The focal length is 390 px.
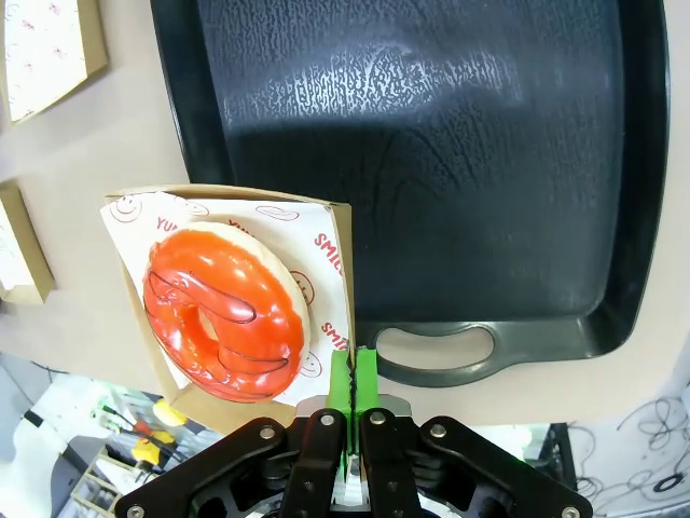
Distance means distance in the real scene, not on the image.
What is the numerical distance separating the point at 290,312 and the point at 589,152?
0.189 metres

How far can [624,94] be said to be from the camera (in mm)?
166

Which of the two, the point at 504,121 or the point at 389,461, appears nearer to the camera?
the point at 389,461

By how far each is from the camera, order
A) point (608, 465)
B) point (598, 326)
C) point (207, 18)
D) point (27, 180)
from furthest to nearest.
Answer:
1. point (608, 465)
2. point (27, 180)
3. point (598, 326)
4. point (207, 18)

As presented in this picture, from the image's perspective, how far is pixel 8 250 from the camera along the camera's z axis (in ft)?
1.223

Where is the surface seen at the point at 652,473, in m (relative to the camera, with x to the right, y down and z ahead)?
(1.884, 1.257, 1.615)

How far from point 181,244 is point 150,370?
334mm

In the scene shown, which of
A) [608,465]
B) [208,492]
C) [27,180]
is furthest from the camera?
[608,465]

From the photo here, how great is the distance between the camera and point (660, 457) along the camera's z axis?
153.9 cm

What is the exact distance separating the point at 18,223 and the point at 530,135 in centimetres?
47.4

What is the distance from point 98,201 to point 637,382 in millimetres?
502

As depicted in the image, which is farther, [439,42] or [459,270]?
[459,270]

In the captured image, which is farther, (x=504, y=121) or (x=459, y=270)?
(x=459, y=270)

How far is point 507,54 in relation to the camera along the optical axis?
0.176 m

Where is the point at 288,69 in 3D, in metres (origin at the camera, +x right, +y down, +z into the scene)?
(-0.034, -0.116, 0.207)

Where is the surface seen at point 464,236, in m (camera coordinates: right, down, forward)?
(0.073, -0.020, 0.236)

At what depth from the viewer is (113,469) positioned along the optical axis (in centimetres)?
88.0

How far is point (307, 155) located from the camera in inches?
9.12

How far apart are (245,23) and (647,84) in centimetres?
23.4

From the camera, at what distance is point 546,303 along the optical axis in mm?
246

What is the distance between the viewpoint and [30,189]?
0.310 m

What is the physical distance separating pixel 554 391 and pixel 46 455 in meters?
0.866

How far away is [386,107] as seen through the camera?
0.207m
